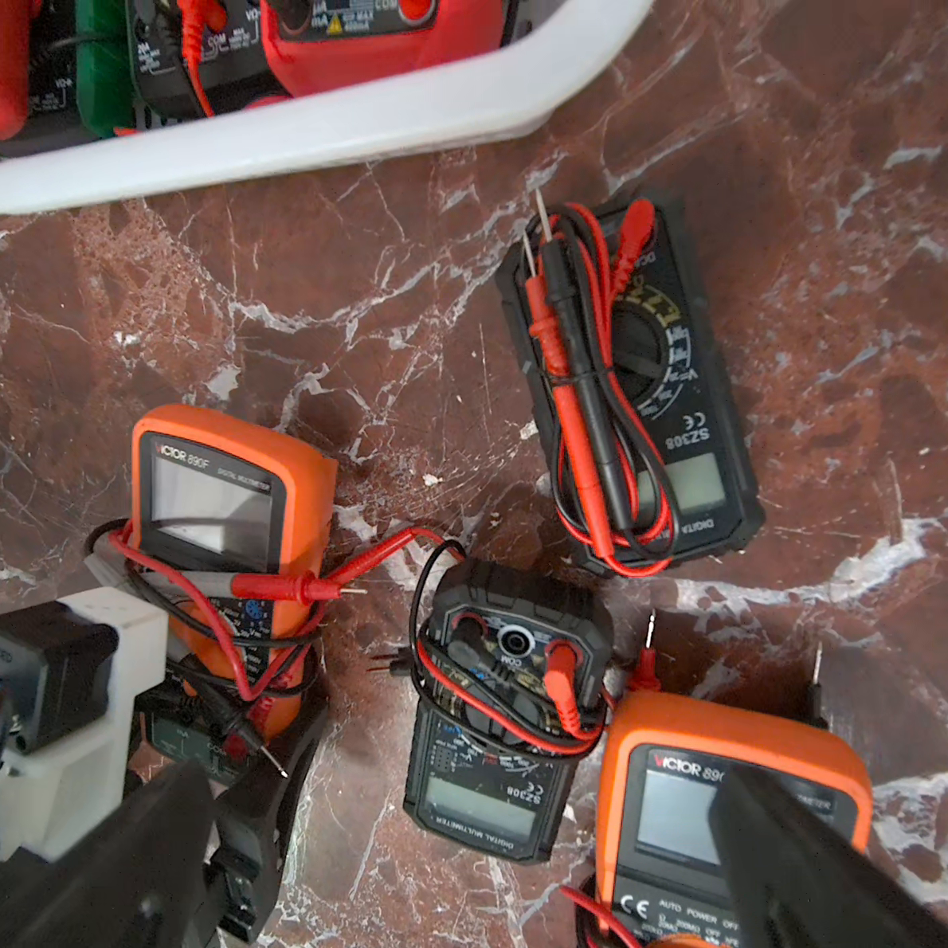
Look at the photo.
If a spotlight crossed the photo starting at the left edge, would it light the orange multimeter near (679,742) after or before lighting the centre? after
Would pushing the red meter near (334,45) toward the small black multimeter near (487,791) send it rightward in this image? yes
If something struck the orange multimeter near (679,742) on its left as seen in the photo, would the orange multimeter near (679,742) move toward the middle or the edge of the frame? the edge
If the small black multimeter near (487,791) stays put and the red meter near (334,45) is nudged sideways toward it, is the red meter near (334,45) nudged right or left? right
